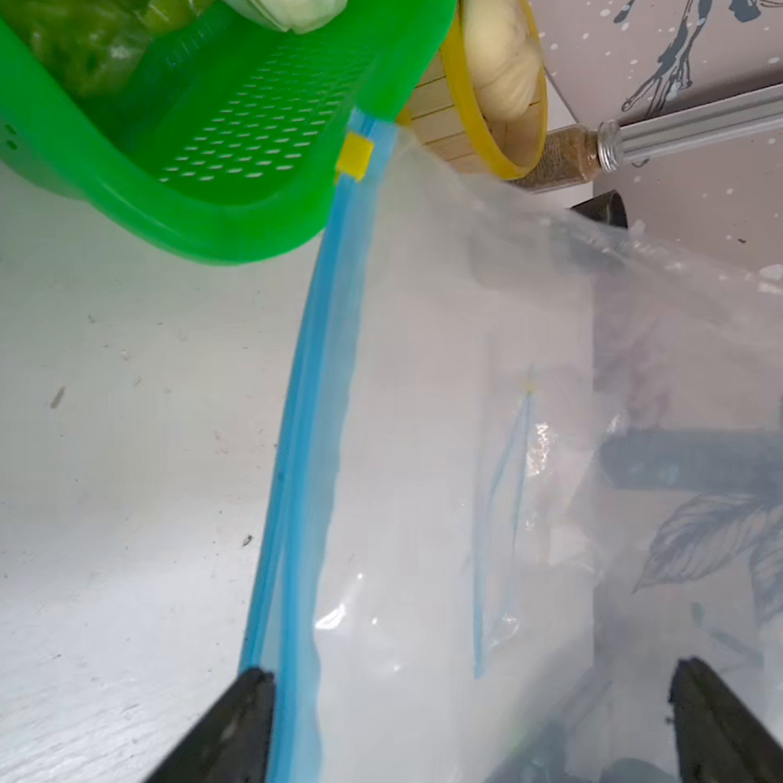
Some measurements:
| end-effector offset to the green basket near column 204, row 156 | left: 109 millimeters / up: 63 millimeters / forward: 177 millimeters |
